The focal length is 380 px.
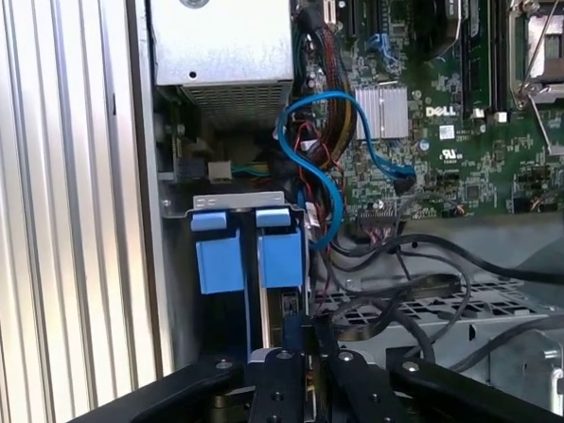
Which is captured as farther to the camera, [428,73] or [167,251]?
[428,73]

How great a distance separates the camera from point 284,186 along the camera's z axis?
0.264 metres

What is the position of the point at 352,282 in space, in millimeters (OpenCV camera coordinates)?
(63, 63, 335)

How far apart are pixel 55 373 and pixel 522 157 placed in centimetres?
45.8

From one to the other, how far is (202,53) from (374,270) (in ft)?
0.795

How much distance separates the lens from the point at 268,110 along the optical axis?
0.229 meters

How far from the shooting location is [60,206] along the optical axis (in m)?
0.320

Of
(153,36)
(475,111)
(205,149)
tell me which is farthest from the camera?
(475,111)

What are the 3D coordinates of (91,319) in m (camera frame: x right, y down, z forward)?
(-0.170, 0.096, 0.327)

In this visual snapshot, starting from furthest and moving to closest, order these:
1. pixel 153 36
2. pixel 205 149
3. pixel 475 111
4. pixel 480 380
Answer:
pixel 475 111 > pixel 480 380 > pixel 205 149 > pixel 153 36

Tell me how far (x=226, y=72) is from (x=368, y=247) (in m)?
0.203

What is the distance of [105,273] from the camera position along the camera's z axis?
327mm

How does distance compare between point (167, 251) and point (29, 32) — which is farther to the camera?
point (29, 32)

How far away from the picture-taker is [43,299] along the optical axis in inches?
12.65

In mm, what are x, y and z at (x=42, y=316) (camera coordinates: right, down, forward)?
(-211, 93, 322)

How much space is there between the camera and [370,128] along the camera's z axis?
31.2 centimetres

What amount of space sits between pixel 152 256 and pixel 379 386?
0.116m

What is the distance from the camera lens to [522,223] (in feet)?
1.140

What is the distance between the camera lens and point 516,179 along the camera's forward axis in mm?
335

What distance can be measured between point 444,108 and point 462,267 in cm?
14.2

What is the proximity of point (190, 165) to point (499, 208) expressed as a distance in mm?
280

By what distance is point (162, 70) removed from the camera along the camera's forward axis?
0.165m

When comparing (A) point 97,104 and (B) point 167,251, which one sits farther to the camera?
(A) point 97,104
